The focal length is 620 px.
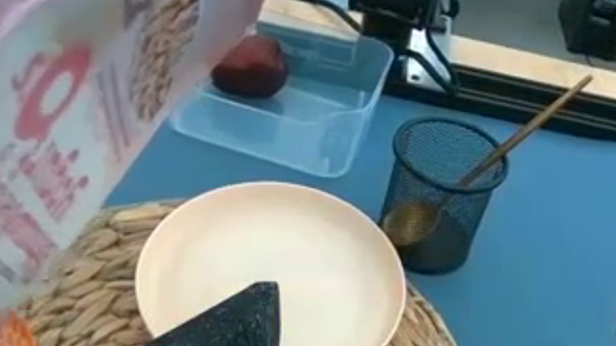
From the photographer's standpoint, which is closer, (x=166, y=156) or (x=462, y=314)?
(x=462, y=314)

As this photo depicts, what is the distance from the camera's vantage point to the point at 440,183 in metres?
0.429

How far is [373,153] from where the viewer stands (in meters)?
0.600

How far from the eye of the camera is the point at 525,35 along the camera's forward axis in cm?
274.1

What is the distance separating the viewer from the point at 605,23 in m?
2.645

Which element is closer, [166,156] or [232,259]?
[232,259]

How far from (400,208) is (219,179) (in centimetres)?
16.6

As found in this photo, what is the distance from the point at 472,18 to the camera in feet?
9.212

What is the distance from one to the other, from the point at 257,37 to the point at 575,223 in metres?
0.353

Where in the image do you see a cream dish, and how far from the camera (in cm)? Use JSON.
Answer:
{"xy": [316, 276], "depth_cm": 45.5}

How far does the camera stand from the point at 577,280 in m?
0.496

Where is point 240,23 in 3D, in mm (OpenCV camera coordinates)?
(-33, -76, 324)

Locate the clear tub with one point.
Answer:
(326, 120)

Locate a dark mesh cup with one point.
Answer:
(443,196)

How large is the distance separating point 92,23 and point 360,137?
34.9 cm

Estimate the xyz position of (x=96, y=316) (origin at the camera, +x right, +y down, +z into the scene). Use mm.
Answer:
(-136, 94, 415)

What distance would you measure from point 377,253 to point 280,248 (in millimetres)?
75

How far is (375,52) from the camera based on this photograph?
0.651 metres

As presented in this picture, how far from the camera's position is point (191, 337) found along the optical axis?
0.271 feet

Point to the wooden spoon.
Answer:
(537, 120)

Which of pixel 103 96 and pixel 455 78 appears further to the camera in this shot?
pixel 455 78
